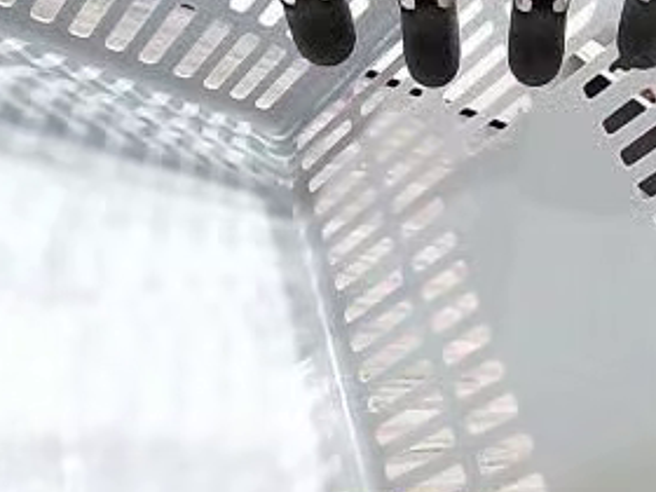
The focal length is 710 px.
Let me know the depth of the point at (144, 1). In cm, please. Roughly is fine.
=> 30 centimetres or so.
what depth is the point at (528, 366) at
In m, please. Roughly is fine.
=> Close to 0.22 metres.
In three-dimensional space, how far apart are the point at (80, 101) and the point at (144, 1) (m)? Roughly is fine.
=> 0.05 metres or so.
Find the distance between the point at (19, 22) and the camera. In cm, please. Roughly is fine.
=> 30 centimetres, roughly.
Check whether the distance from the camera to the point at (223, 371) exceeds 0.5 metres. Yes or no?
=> no
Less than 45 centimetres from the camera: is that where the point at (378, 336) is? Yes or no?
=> yes
